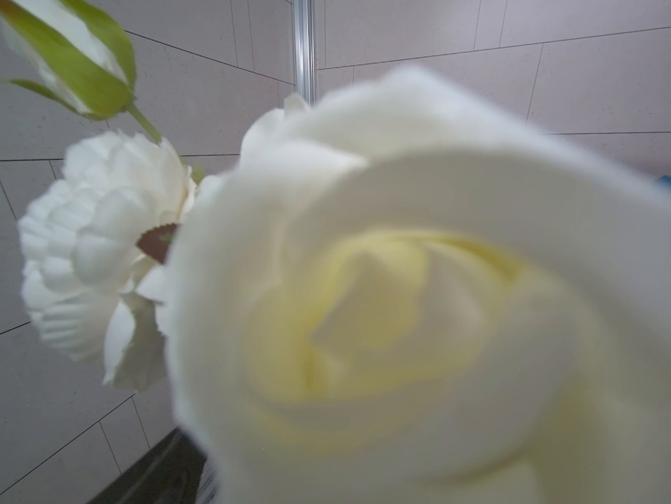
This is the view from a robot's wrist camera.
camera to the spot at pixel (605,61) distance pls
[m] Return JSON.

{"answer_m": 0.41}

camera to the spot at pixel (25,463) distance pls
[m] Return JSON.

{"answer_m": 0.27}

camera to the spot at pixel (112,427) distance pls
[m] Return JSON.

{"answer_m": 0.32}

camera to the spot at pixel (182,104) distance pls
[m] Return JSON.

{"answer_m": 0.35}

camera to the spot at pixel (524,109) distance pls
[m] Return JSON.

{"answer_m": 0.48}

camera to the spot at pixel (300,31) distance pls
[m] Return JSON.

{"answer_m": 0.53}

